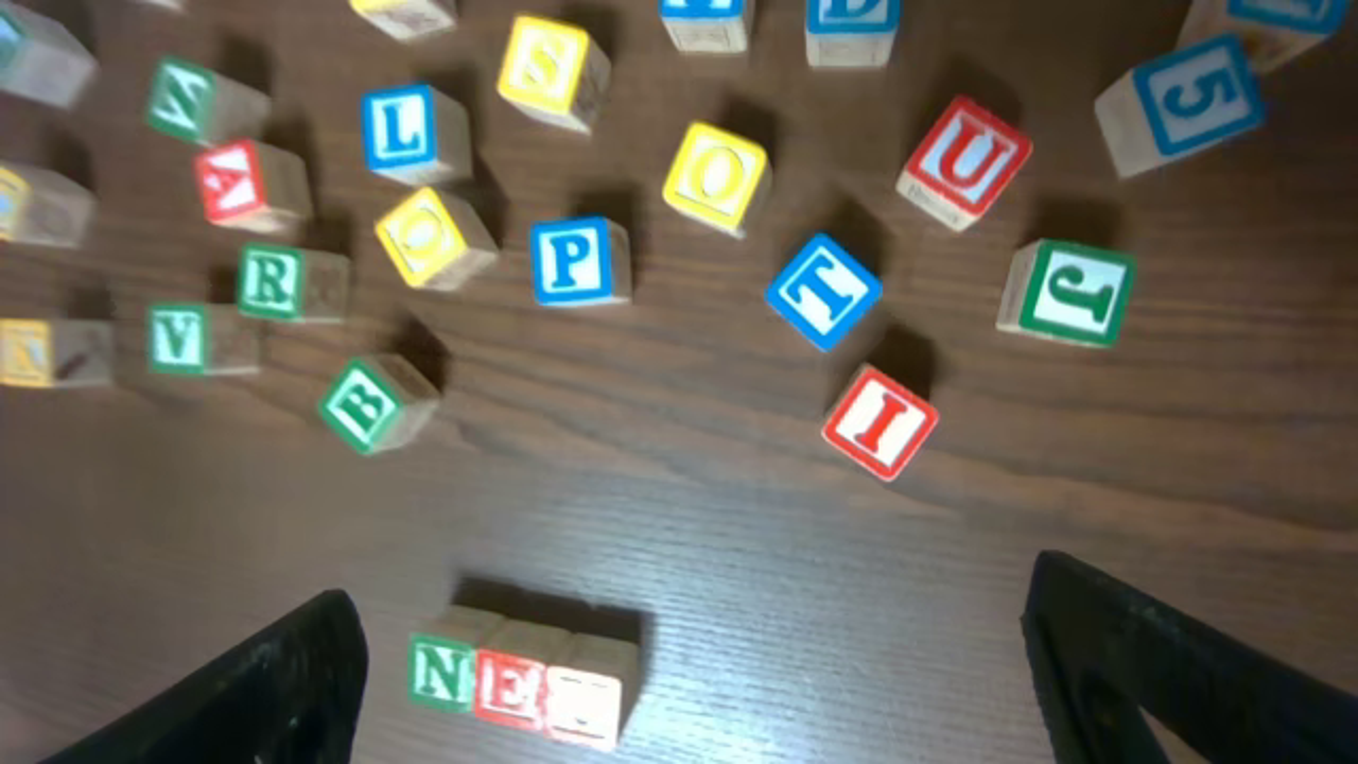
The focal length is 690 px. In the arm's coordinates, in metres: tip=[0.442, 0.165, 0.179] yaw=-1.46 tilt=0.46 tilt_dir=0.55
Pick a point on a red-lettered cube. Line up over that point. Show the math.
Red-lettered cube: pixel (883, 421)
Where the gripper would land: (769, 461)
Offset right in the image ≈ 0.041 m
Offset up in the image ≈ 0.020 m
Image right, in the arm's axes = (cos(yaw), sin(yaw)) = (cos(-1.46), sin(-1.46)) = (0.111, -0.994)
Image up, in the arm's axes = (-sin(yaw), cos(yaw)) = (0.994, 0.111)
Move = offset right · image right + offset up · image up = 0.041 · (0.111, -0.994) + 0.020 · (0.994, 0.111) = (0.024, -0.039) m
Goal = tip + move = (0.442, 0.165) + (0.024, -0.039) = (0.466, 0.126) m
Length of the move = √(0.024² + (-0.039)²) = 0.046 m
Lined up before the move (within 0.02 m)? 0.046 ≥ 0.02, so no
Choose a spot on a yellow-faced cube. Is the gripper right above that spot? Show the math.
Yellow-faced cube: pixel (718, 179)
Where the gripper would land: (769, 461)
Offset right in the image ≈ -0.016 m
Offset up in the image ≈ 0.103 m
Image right, in the arm's axes = (cos(yaw), sin(yaw)) = (cos(-1.46), sin(-1.46)) = (0.111, -0.994)
Image up, in the arm's axes = (-sin(yaw), cos(yaw)) = (0.994, 0.111)
Move = offset right · image right + offset up · image up = -0.016 · (0.111, -0.994) + 0.103 · (0.994, 0.111) = (0.101, 0.027) m
Goal = tip + move = (0.442, 0.165) + (0.101, 0.027) = (0.543, 0.192) m
Length of the move = √(0.101² + 0.027²) = 0.105 m
Lined up (within 0.02 m)? 0.105 ≥ 0.02, so no
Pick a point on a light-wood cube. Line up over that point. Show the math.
Light-wood cube: pixel (559, 71)
Where the gripper would land: (769, 461)
Offset right in the image ≈ -0.075 m
Offset up in the image ≈ 0.145 m
Image right, in the arm's axes = (cos(yaw), sin(yaw)) = (cos(-1.46), sin(-1.46)) = (0.111, -0.994)
Image up, in the arm's axes = (-sin(yaw), cos(yaw)) = (0.994, 0.111)
Move = offset right · image right + offset up · image up = -0.075 · (0.111, -0.994) + 0.145 · (0.994, 0.111) = (0.136, 0.091) m
Goal = tip + move = (0.442, 0.165) + (0.136, 0.091) = (0.578, 0.256) m
Length of the move = √(0.136² + 0.091²) = 0.164 m
Lined up before the move (within 0.02 m)? 0.164 ≥ 0.02, so no
